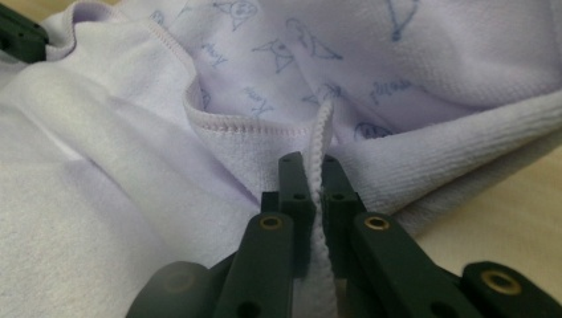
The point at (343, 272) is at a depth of 8.0 cm.
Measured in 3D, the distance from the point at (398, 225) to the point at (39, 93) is 23.0 cm.
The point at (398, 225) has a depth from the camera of 6.8 cm.
